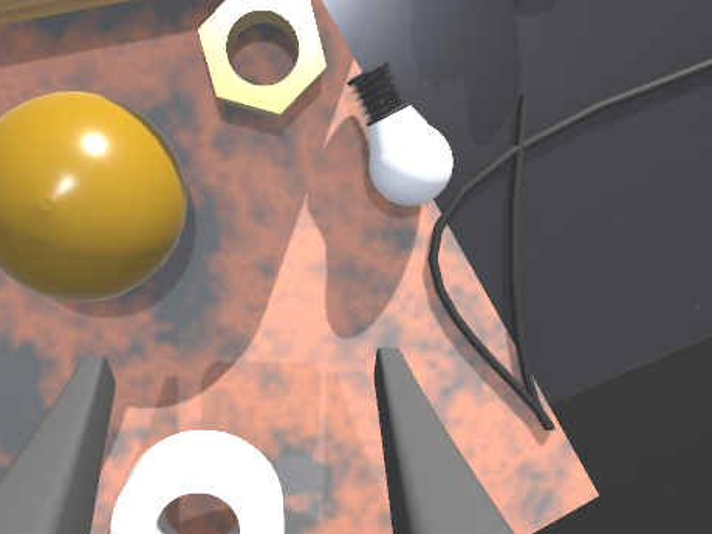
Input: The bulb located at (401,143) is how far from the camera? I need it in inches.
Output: 8.6 inches.
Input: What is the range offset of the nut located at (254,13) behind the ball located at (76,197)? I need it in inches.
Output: 1.8 inches.
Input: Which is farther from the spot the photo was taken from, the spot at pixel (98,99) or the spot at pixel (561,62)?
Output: The spot at pixel (561,62).
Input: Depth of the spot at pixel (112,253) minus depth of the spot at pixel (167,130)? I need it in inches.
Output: -2.1 inches.
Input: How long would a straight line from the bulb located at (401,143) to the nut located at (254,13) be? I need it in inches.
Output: 2.6 inches.
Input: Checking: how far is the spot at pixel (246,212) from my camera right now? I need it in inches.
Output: 9.5 inches.
